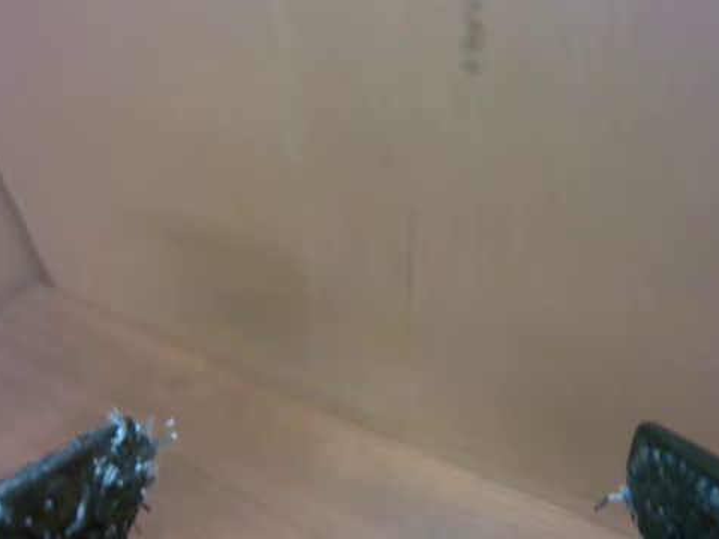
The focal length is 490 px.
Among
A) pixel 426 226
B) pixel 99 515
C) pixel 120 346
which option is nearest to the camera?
pixel 99 515

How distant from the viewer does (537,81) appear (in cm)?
37.3

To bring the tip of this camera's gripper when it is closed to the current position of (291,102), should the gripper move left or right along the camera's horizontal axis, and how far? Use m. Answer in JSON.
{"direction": "left", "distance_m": 0.077}

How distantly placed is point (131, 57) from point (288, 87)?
234 millimetres

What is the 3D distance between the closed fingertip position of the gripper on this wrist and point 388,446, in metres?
0.645

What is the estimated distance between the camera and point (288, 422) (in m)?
0.746

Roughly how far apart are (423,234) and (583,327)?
0.608 feet

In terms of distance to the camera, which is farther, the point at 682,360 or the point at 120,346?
the point at 120,346

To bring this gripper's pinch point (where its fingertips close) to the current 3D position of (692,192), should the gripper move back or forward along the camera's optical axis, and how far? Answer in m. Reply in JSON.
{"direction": "forward", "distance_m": 0.259}

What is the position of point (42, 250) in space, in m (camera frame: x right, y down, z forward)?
(-0.636, -0.038, 1.019)

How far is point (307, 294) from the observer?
2.147ft

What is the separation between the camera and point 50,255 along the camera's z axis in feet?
3.303

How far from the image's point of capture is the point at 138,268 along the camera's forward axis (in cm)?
85.0

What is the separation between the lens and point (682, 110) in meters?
0.331

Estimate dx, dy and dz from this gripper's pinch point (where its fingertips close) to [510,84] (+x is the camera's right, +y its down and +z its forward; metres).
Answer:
(0.116, -0.185, 0.291)

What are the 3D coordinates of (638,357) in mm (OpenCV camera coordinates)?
(269, 84, 448)

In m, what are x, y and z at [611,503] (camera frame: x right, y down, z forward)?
(0.303, 0.282, 0.559)

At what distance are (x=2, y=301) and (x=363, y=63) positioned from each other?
981 millimetres

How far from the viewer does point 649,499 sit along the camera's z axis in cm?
8.5

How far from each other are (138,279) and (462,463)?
0.616 metres

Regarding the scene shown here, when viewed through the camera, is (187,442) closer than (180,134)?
No

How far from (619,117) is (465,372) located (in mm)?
335

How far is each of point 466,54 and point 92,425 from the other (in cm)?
74.1

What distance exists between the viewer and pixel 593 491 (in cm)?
56.6

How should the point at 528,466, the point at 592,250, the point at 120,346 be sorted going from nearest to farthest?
the point at 592,250 → the point at 528,466 → the point at 120,346

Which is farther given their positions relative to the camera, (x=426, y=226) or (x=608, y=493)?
(x=608, y=493)

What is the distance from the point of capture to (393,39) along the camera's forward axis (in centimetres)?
41.8
